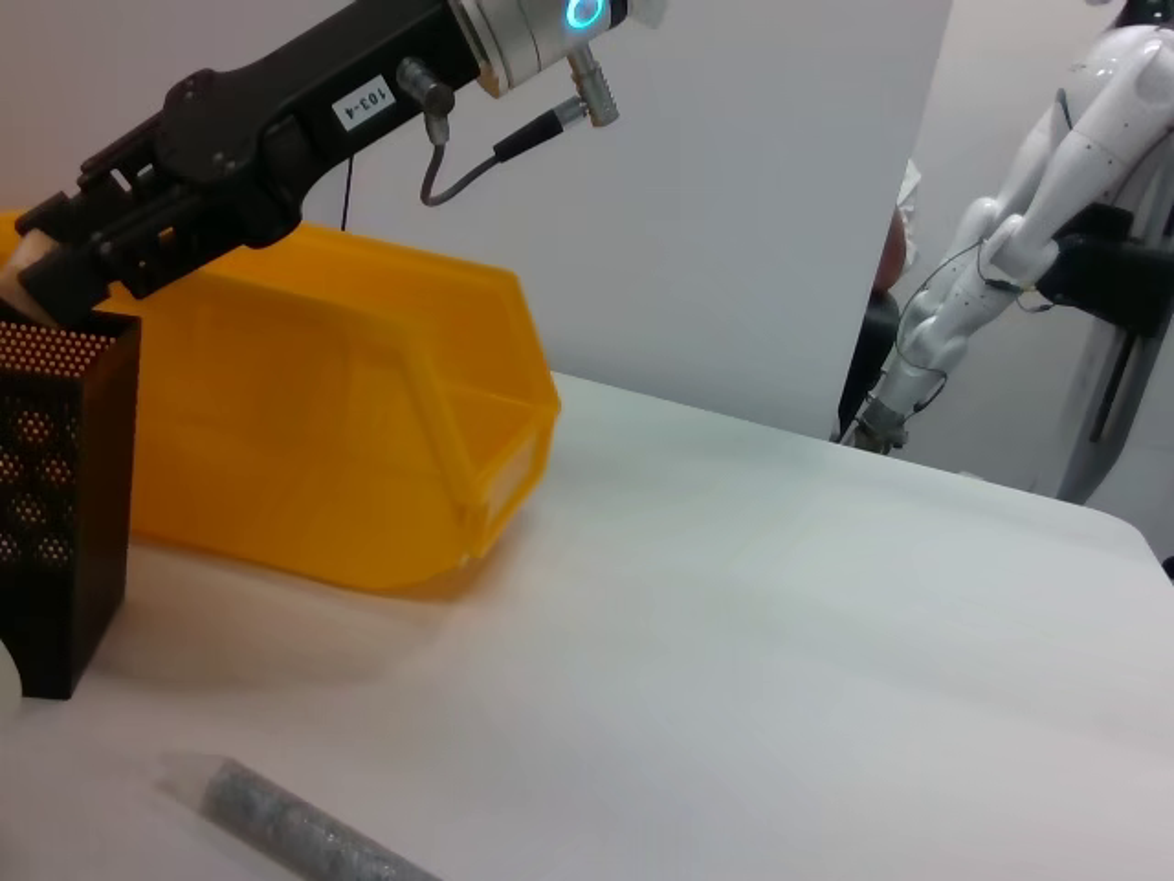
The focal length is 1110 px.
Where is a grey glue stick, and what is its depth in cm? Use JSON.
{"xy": [294, 826], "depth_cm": 30.9}
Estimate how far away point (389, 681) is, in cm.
40.4
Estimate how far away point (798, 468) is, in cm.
73.3
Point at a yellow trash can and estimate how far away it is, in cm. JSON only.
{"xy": [349, 423], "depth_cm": 42.8}
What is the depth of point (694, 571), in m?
0.547
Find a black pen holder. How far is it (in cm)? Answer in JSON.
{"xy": [57, 516], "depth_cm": 33.8}
